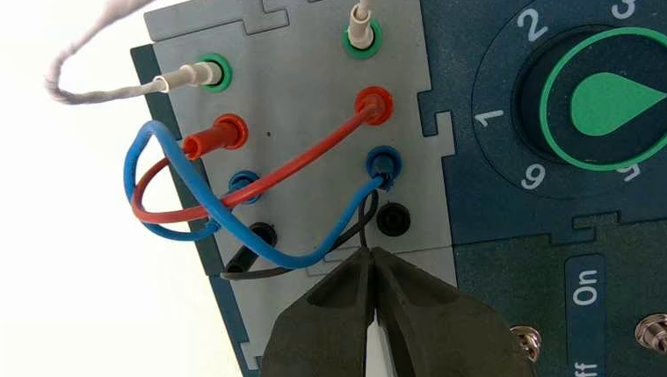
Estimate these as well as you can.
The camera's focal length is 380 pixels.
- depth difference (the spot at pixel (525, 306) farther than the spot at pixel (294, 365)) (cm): 8.4
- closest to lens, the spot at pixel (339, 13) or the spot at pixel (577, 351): spot at pixel (339, 13)
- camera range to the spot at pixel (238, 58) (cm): 14.2
